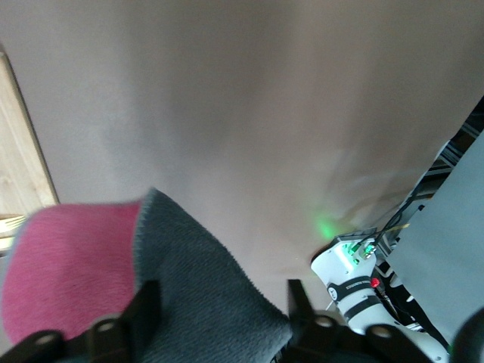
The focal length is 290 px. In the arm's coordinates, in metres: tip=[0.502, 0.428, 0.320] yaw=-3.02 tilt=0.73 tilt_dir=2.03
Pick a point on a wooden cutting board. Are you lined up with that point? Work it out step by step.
Wooden cutting board: pixel (27, 190)
Spot straight below the gripper: (224, 289)
Gap right in the picture ≈ -0.229 m
Gap up in the picture ≈ -0.153 m, after correcting for the viewing angle (in raw pixels, the point is above the landing spot)
Picture right, in the arm's axes = (cos(yaw), sin(yaw)) = (cos(-3.02), sin(-3.02)) = (-0.993, -0.121)
Picture up, in the arm's axes = (-sin(yaw), cos(yaw)) = (0.121, -0.993)
Move = gap right × picture right + gap up × picture up = -0.229 × (-0.993, -0.121) + (-0.153) × (0.121, -0.993) = (0.209, 0.180) m
New position = tip + move = (0.502, 0.428) + (0.209, 0.180) = (0.711, 0.608) m
Length of the move = √(0.209² + 0.180²) = 0.276 m
Lined up (within 0.02 m)? 0.276 ≥ 0.02, so no
